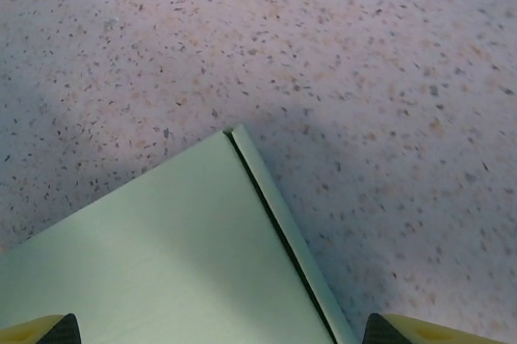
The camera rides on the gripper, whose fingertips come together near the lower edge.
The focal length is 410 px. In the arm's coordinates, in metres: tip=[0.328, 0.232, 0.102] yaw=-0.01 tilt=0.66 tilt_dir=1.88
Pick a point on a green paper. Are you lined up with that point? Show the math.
Green paper: pixel (206, 336)
Where the gripper would land if lowered straight down: (257, 305)
Error right in the image ≈ -0.019 m
Error up in the image ≈ -0.011 m
Image right, in the arm's axes = (cos(yaw), sin(yaw)) = (cos(-0.01), sin(-0.01)) = (1.000, -0.010)
Image up, in the arm's axes = (-sin(yaw), cos(yaw)) = (0.010, 1.000)
Move = error right × image right + error up × image up = -0.019 × (1.000, -0.010) + (-0.011) × (0.010, 1.000) = (-0.019, -0.011) m
Goal = tip + move = (0.328, 0.232) + (-0.019, -0.011) = (0.309, 0.221) m
Distance to move = √((-0.019)² + (-0.011)²) = 0.022 m
Lined up (within 0.02 m)? 0.022 ≥ 0.02, so no
